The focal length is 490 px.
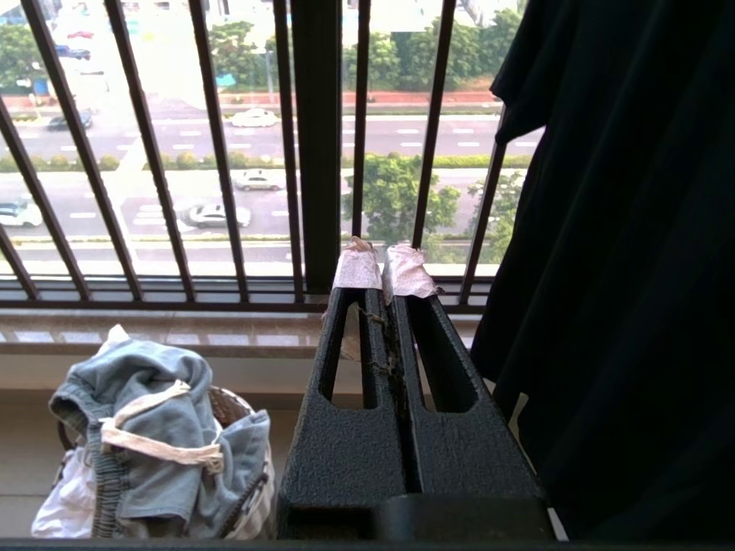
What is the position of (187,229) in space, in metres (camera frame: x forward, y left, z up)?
(1.061, 0.394, 0.101)

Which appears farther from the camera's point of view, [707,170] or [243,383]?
[243,383]

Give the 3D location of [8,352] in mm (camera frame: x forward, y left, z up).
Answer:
(1131, 863, -185)

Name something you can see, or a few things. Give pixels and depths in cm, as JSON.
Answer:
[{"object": "shorts", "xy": [158, 445], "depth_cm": 76.8}, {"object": "basket", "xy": [228, 405], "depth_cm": 93.6}, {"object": "black shirt", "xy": [672, 252], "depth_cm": 39.1}]

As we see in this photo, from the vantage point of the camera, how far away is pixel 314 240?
3.566 ft

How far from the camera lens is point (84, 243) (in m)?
1.08

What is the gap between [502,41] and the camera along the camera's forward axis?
798mm

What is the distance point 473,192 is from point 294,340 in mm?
522

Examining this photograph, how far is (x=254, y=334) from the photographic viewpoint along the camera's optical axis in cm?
117.0

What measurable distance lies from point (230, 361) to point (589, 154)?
38.10 inches

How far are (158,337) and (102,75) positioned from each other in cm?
59.2

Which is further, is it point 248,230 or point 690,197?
point 248,230

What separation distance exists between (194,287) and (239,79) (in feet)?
1.72

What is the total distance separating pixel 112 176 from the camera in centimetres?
95.4

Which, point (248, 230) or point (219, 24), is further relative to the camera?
point (248, 230)

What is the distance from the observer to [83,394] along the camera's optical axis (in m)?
0.81

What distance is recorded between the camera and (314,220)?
104.8 centimetres

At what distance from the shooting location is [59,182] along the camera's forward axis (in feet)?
3.14
